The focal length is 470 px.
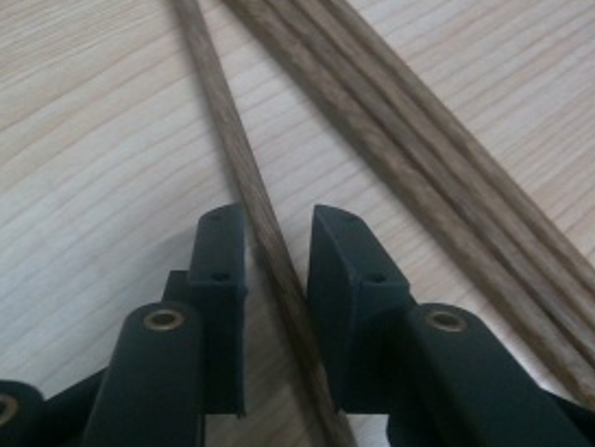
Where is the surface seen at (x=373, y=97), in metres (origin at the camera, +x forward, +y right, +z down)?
(0.131, 0.020, -0.034)

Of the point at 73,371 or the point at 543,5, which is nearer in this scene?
the point at 73,371

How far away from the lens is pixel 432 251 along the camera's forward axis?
122 millimetres

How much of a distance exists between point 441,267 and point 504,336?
2.1 cm

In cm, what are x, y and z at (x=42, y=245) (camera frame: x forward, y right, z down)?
(10.7, -6.2, 0.5)

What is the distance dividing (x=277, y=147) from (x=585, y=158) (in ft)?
0.278

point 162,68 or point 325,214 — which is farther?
point 162,68

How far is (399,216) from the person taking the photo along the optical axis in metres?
0.125

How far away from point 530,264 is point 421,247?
2.6cm

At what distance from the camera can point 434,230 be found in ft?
0.399

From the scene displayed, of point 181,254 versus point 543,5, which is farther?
point 543,5

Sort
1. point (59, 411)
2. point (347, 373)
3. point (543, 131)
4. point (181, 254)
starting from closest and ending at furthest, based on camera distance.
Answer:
1. point (59, 411)
2. point (347, 373)
3. point (181, 254)
4. point (543, 131)

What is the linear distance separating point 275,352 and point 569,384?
6.6 centimetres

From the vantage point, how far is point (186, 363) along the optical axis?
0.194ft

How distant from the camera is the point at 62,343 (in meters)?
0.100

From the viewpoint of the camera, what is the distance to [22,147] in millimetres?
116

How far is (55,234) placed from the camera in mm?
108

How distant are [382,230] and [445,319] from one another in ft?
0.167

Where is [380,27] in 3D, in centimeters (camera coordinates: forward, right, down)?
(14.9, 2.4, -6.0)

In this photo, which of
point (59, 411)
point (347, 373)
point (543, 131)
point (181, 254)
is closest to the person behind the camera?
point (59, 411)

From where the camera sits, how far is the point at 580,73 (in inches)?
6.03

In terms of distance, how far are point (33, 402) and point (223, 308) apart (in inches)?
1.16

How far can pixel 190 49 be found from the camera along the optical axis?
5.33 inches
